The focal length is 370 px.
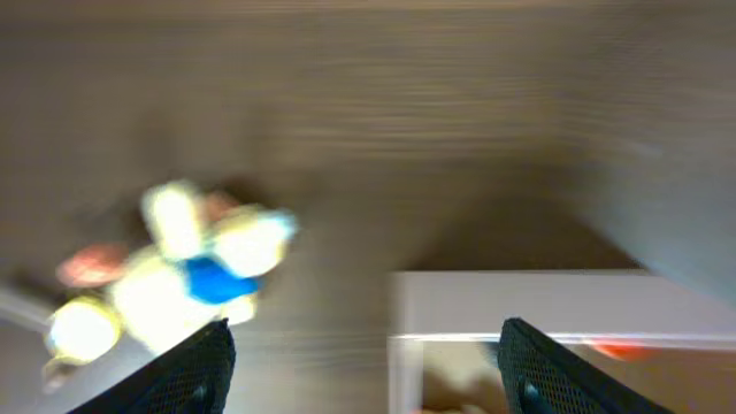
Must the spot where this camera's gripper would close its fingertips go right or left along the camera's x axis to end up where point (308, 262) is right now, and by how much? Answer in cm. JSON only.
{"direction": "left", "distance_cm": 4.7}

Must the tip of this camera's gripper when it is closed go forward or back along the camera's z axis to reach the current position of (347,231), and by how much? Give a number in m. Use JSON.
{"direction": "forward", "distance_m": 0.190}

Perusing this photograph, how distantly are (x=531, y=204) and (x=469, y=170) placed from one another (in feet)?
0.169

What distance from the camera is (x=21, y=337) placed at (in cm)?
31.9

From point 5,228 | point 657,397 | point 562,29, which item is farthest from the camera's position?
point 5,228

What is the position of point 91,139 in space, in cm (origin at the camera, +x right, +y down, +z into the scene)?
(-22.0, -5.4, 29.1)

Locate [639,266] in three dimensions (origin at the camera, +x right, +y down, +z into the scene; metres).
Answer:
(0.199, 0.043, 0.272)

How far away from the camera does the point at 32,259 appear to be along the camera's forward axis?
0.309m

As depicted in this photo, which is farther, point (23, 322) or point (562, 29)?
point (23, 322)

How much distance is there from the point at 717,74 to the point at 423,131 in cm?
20.1

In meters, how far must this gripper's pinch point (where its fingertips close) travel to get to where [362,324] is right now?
0.208

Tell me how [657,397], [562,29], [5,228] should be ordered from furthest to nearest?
[5,228]
[657,397]
[562,29]

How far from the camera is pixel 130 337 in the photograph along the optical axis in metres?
0.312

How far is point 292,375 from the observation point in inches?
12.01

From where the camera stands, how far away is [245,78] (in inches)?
10.86

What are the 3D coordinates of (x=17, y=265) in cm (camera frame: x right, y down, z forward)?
(-29.6, 4.8, 31.1)

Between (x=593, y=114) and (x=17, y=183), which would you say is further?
(x=17, y=183)

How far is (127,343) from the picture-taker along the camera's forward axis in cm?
31.2

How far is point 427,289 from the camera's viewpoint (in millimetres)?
265

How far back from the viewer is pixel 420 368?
0.966 feet

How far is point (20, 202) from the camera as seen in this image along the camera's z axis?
0.303 metres

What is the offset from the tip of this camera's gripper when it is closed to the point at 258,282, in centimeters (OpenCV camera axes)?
(-8.0, 2.0, 17.4)

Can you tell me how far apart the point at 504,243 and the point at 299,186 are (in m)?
0.159

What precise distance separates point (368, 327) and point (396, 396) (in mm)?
63

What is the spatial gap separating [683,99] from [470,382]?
25.6 centimetres

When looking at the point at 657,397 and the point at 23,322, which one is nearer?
the point at 657,397

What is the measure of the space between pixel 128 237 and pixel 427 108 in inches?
10.12
